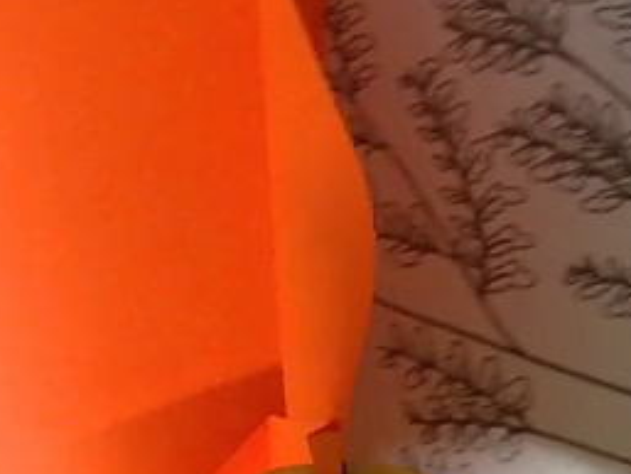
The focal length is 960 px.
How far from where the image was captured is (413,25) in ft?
0.337

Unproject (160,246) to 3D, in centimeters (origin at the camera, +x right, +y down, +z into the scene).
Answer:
(-2.0, 0.1, 12.6)

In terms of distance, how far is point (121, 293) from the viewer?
129mm

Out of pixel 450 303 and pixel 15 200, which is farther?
pixel 15 200

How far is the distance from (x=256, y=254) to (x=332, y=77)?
0.026 meters

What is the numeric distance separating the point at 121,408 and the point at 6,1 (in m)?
0.057

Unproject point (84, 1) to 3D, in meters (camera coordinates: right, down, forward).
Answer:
(-0.029, -0.030, 0.119)

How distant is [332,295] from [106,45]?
4.3cm

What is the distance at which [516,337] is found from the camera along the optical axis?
10.5 centimetres

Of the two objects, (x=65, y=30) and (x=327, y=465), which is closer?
(x=327, y=465)

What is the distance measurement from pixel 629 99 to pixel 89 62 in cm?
6.7

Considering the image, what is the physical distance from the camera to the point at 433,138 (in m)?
0.105

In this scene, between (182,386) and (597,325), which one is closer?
(597,325)

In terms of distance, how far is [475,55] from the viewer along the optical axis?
100 mm

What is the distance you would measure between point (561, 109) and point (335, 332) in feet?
0.118

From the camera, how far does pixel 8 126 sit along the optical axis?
0.418 ft

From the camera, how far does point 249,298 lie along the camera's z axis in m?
0.125

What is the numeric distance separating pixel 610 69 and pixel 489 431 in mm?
42

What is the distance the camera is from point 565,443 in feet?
0.342

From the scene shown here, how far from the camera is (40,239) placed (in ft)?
0.427

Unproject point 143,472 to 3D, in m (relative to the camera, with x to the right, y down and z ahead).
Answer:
(-0.024, 0.032, 0.135)
